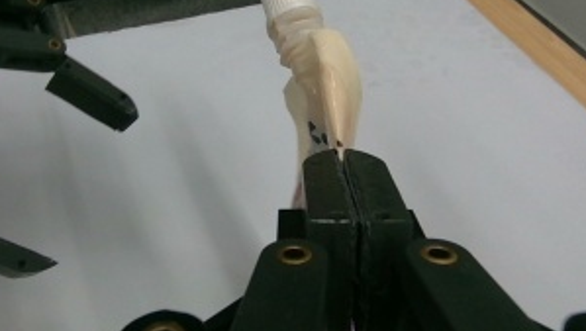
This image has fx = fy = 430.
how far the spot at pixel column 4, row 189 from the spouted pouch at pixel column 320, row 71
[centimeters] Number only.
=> 24.6
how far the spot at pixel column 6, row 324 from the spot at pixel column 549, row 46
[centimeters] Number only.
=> 50.4
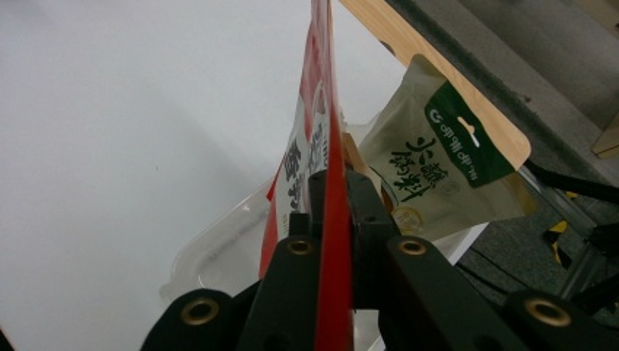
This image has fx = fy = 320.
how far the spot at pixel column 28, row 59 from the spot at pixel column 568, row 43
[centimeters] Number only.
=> 195.8
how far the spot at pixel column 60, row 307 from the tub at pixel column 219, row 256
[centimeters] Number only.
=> 13.1
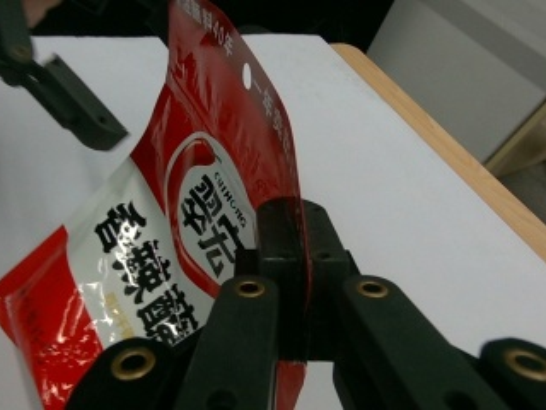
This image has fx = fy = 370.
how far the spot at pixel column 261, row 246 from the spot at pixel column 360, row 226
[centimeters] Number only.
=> 26.3
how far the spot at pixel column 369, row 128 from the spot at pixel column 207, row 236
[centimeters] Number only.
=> 32.9
